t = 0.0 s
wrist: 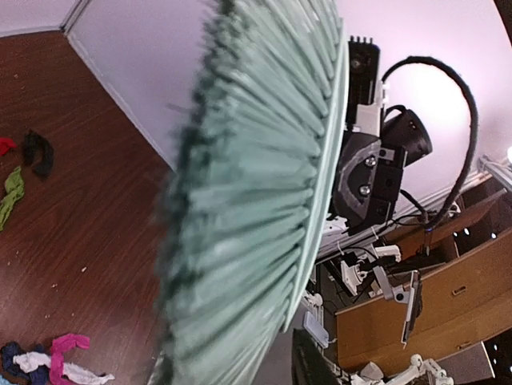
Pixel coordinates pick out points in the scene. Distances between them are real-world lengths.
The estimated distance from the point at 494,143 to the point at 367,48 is 0.67 m.
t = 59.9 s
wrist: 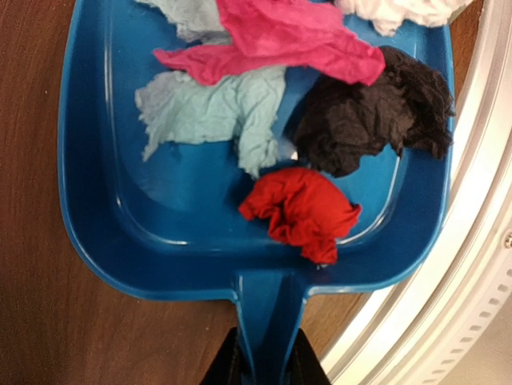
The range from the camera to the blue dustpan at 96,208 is 0.07 m.
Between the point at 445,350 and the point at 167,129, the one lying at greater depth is the point at 445,350.
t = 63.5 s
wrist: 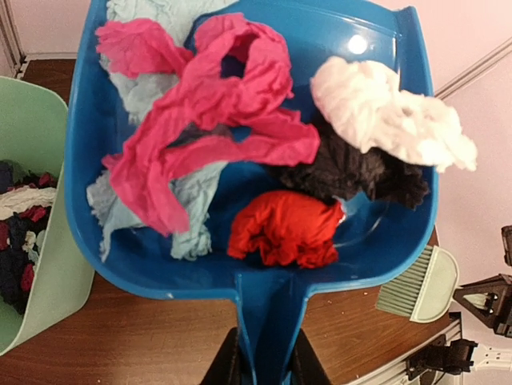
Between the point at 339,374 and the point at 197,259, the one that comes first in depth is the point at 197,259.
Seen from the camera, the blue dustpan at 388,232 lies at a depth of 0.09 m.
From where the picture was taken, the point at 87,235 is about 0.06 m away.
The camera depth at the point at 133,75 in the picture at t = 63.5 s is 0.07 m.
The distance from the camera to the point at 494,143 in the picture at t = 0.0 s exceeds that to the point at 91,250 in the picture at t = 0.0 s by 0.16 m.
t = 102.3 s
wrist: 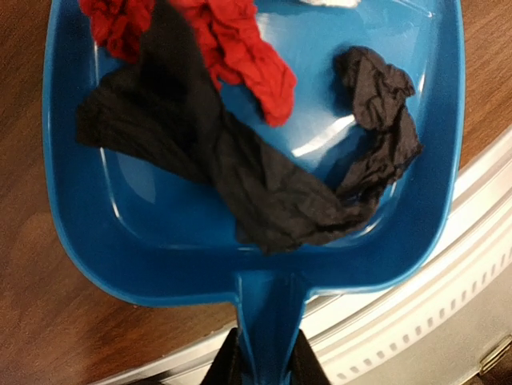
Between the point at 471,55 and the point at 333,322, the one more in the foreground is the point at 471,55.
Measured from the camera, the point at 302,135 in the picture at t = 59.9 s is 0.08 m away.
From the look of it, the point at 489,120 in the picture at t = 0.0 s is 0.51 m from the camera.
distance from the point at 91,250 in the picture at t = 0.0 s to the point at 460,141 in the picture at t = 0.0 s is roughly 0.86 m
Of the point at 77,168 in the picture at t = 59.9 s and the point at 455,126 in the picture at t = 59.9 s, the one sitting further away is the point at 455,126 in the picture at t = 59.9 s.
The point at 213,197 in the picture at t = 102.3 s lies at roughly 0.08 m from the camera.
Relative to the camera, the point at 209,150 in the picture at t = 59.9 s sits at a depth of 0.08 m.
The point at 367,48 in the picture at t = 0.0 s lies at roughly 0.17 m from the camera.
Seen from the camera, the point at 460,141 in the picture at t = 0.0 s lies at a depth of 0.57 m.
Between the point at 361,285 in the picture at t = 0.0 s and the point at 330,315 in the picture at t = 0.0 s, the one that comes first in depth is the point at 361,285 in the picture at t = 0.0 s.
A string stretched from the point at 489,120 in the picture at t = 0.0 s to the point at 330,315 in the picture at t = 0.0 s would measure 2.88 m.
